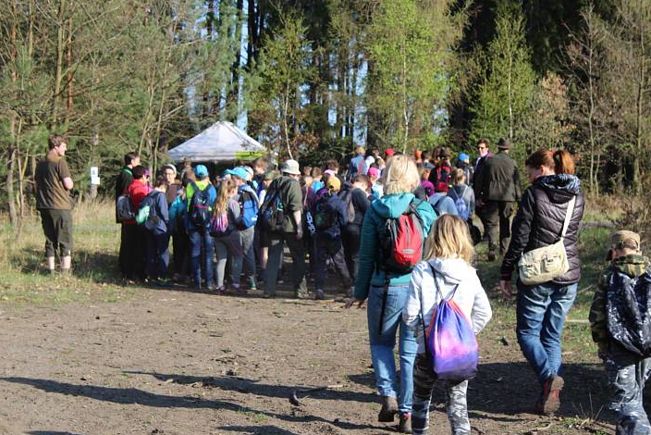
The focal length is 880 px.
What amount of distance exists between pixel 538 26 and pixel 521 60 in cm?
409

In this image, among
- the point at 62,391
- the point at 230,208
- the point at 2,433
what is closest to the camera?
the point at 2,433

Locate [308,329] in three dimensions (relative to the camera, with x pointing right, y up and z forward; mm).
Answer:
(-220, -1438, 11384)

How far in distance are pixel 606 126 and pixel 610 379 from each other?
67.6ft

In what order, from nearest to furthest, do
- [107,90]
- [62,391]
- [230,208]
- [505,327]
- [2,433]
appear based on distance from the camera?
1. [2,433]
2. [62,391]
3. [505,327]
4. [230,208]
5. [107,90]

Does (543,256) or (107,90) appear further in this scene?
(107,90)

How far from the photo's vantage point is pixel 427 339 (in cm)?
545

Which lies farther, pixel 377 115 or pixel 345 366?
pixel 377 115

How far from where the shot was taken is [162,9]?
1569 centimetres

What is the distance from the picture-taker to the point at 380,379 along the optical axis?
6.77 m

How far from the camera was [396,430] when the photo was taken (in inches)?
263

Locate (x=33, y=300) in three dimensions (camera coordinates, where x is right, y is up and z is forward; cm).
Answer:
(-433, -123, 1314)

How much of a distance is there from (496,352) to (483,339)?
2.41 feet

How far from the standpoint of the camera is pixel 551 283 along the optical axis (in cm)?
705

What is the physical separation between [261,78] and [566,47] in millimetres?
12933

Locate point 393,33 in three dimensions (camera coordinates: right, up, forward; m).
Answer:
(2.85, 7.70, 36.91)

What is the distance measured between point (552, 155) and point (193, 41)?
2177cm

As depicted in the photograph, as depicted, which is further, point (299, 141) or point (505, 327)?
point (299, 141)

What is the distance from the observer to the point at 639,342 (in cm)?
554

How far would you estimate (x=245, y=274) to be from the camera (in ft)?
54.6

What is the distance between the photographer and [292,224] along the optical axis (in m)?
13.8

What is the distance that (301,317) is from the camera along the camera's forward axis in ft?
40.4

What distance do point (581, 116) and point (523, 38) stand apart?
37.2 feet
